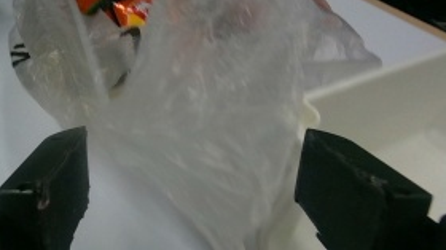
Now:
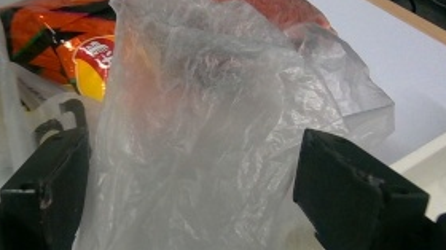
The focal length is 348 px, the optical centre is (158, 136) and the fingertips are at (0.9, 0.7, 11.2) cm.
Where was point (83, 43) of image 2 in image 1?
[134, 2]
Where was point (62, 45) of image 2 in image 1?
[117, 6]
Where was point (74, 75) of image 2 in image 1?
[126, 23]
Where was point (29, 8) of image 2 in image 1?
out of view
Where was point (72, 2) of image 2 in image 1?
out of view
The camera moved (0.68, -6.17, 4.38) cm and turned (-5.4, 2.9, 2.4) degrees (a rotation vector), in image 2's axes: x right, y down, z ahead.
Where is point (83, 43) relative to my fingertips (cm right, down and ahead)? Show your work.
Match in image 1: (134, 2)
Lens distortion: small
With the camera's turn undone = (134, 2) rotated by (5.4, -2.9, -2.4) degrees = (108, -36)
Parallax in y = -36 - 43 = -79 px
Pixels from centre = -36 - 136 = -172 px
Depth = (focal length * move down - pixels from centre * move ahead) / parallax = (348 * (-6.17) - (-172) * 4.38) / (-79) = (-2147.16 - (-753.36)) / (-79) = -1393.8 / (-79) = 17.6 cm
Right of the camera = (x - centre x) * depth / focal length = (83 - 158) * 17.6 / 348 = -3.8 cm
Down from the camera = (y - centre y) * depth / focal length = (43 - 136) * 17.6 / 348 = -4.7 cm
Offset = (right, down, depth) - fingertips = (-3.8, -4.7, 17.6) - (0.9, 0.7, 11.2) = (-4.7, -5.4, 6.4) cm
Is that point where the fingertips would close? no
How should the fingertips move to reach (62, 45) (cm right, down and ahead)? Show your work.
Match in image 1: (117, 6)
Lens distortion: small
With the camera's turn undone = (117, 6) rotated by (5.4, -2.9, -2.4) degrees = (91, -32)
Parallax in y = -32 - 45 = -77 px
Pixels from centre = -32 - 136 = -168 px
Depth = (focal length * move down - pixels from centre * move ahead) / parallax = (348 * (-6.17) - (-168) * 4.38) / (-77) = (-2147.16 - (-735.84)) / (-77) = -1411.32 / (-77) = 18.3 cm
Right of the camera = (x - centre x) * depth / focal length = (62 - 158) * 18.3 / 348 = -5.0 cm
Down from the camera = (y - centre y) * depth / focal length = (45 - 136) * 18.3 / 348 = -4.8 cm
Offset = (right, down, depth) - fingertips = (-5.0, -4.8, 18.3) - (0.9, 0.7, 11.2) = (-5.9, -5.5, 7.1) cm
Is that point where the fingertips would close? no
